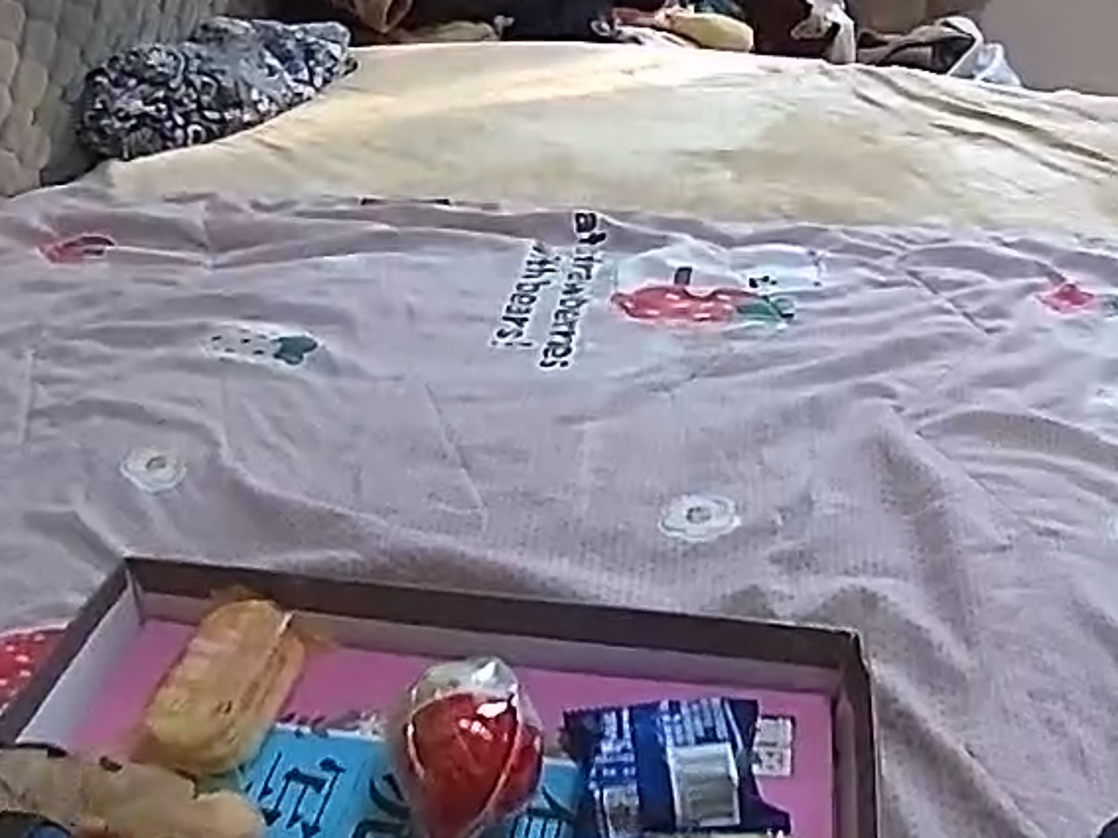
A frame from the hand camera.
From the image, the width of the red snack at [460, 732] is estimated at 49 mm.
